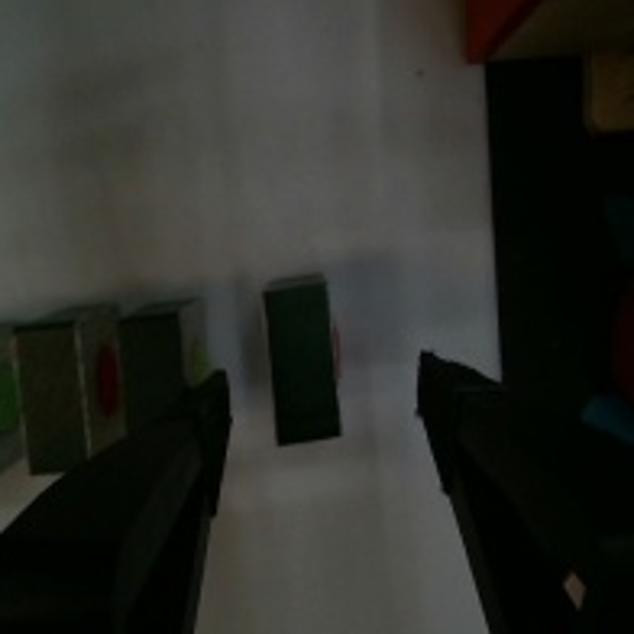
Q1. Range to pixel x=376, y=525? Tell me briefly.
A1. In camera coordinates, pixel x=376, y=525 has a depth of 21 cm.

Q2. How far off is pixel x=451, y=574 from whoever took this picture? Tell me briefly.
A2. By my estimate, pixel x=451, y=574 is 21 cm from the camera.

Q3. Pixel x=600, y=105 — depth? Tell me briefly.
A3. Along the camera's viewing axis, pixel x=600, y=105 is 18 cm out.

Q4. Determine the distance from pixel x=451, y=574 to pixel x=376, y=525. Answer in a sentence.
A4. A straight line from pixel x=451, y=574 to pixel x=376, y=525 would be 4 cm long.

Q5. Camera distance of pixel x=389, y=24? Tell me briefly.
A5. Pixel x=389, y=24 has a depth from the camera of 19 cm.

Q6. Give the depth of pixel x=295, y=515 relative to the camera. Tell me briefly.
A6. Looking through the camera, pixel x=295, y=515 is about 21 cm away.

